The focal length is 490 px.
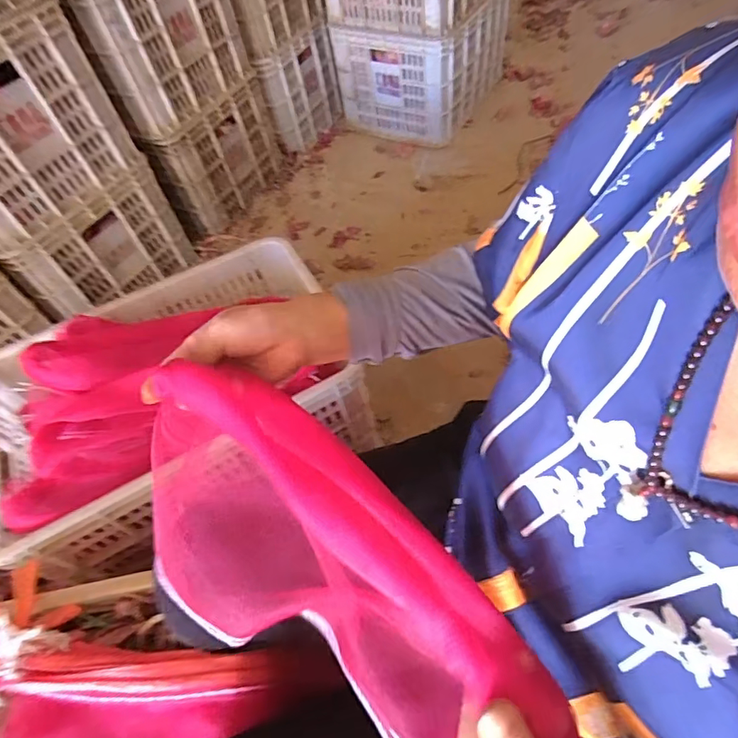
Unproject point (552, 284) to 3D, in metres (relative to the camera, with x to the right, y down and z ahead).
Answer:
(0.106, -0.049, 0.273)

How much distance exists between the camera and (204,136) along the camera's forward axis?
1142 mm

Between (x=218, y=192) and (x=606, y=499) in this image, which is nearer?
(x=606, y=499)

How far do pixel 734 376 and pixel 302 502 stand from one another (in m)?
0.24

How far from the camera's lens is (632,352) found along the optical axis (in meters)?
0.23

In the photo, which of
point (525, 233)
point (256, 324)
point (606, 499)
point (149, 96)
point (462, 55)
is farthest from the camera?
point (462, 55)

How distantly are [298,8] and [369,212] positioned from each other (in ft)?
1.81

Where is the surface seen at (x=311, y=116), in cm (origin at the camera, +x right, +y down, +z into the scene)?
(-16.8, -75.5, 145.7)

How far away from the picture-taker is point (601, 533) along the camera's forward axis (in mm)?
264

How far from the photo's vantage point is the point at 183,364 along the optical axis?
1.283ft

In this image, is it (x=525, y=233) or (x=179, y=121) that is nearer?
(x=525, y=233)

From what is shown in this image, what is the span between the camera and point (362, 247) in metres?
1.22

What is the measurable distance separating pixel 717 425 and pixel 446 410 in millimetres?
821

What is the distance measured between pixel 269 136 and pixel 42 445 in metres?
1.04

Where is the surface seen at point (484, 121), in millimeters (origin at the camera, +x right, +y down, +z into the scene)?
(358, -759, 1462)

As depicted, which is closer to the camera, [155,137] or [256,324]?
[256,324]

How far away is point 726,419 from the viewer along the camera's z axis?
7.27 inches

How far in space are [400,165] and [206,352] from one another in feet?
3.73

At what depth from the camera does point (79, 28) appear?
2.991 ft

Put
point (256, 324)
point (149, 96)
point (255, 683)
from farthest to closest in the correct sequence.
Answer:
point (149, 96), point (255, 683), point (256, 324)

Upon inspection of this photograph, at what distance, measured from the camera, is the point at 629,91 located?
0.24 meters

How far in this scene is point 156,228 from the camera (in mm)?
1143

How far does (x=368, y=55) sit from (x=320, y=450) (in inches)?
50.46
